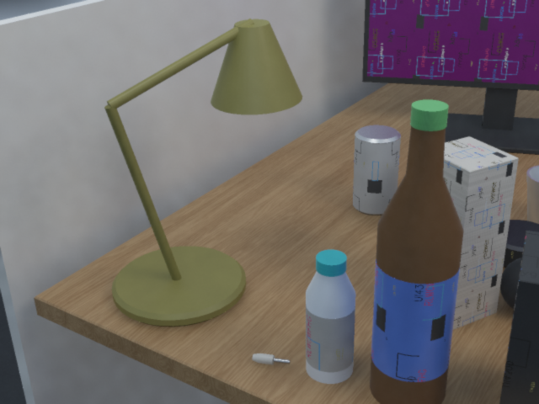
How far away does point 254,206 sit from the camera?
1.100m

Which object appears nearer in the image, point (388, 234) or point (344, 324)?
point (388, 234)

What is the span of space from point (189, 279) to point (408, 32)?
0.676 meters

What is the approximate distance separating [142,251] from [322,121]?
2.080 feet

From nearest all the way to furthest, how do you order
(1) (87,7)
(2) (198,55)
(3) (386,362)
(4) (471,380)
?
(3) (386,362) < (4) (471,380) < (2) (198,55) < (1) (87,7)

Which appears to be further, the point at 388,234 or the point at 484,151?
the point at 484,151

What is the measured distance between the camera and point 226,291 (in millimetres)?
858

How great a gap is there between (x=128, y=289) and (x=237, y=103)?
10.39 inches

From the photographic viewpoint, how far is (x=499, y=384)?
726 millimetres

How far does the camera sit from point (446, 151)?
0.769 meters

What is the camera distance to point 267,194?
3.727 feet

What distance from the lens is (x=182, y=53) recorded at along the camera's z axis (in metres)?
1.070

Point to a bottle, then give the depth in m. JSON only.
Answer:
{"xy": [417, 272], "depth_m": 0.620}

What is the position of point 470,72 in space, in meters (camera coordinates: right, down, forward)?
(0.366, -0.236, 1.299)

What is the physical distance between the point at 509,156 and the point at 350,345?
0.851ft

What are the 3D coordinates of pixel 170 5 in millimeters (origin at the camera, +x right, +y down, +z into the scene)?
(-142, -283, 1025)

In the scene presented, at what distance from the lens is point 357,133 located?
3.393 feet

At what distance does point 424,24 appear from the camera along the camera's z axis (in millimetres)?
1282
